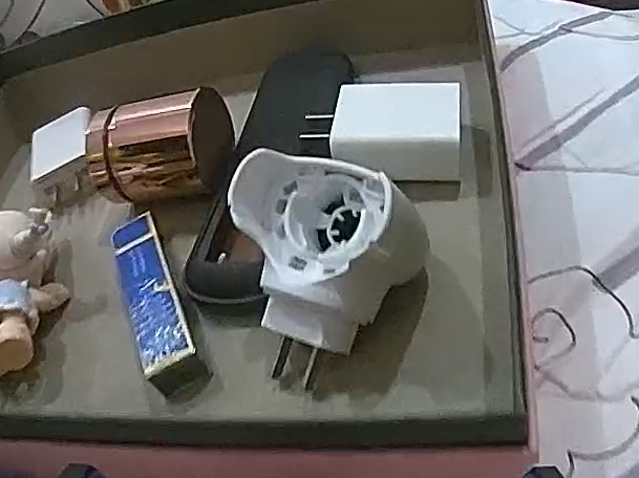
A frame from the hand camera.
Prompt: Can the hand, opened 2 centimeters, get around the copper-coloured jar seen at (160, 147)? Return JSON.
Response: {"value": false}

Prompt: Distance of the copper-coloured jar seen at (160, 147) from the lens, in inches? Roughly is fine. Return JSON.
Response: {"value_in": 10}

